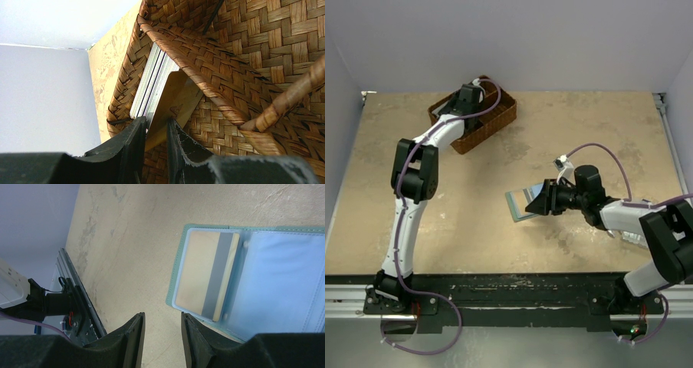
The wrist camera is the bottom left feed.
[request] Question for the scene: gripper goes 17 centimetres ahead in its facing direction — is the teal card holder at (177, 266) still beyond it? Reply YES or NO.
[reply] NO
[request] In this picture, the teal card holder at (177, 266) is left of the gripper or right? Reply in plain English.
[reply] The side of the gripper that the teal card holder at (177, 266) is on is the right.
